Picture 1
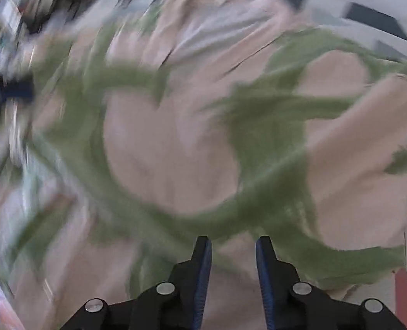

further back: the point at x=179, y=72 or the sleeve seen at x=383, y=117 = the point at x=179, y=72
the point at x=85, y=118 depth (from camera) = 8.7 inches
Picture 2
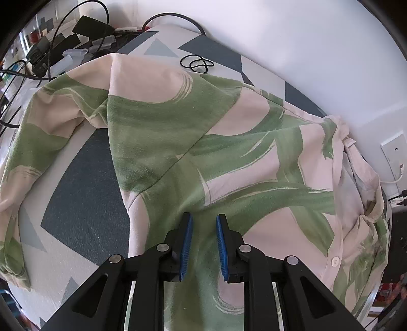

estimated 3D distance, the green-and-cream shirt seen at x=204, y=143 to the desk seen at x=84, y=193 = 4.5 inches
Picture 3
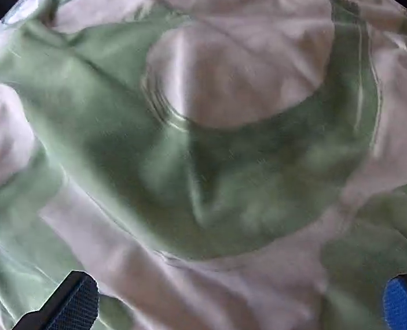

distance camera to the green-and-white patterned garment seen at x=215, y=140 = 5.8 inches
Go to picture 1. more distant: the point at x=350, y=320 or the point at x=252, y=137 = the point at x=252, y=137
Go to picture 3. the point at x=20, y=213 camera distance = 5.9 inches
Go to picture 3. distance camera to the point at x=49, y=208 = 5.8 inches
